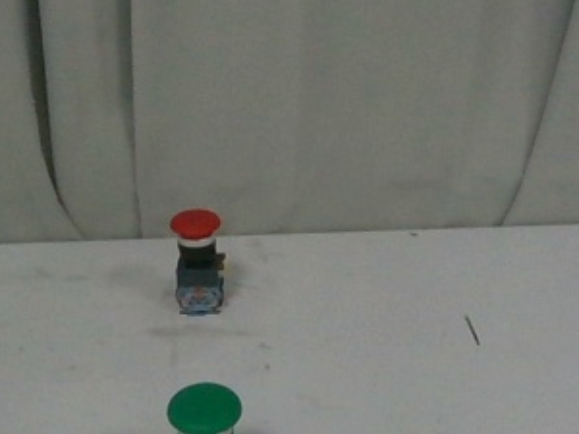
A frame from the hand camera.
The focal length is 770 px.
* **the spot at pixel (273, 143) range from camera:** 658 mm.
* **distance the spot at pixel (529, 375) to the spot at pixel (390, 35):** 275 mm.
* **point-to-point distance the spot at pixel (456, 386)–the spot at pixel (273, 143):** 258 mm.
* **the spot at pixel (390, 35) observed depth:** 612 mm.
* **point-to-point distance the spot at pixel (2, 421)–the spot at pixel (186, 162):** 272 mm.
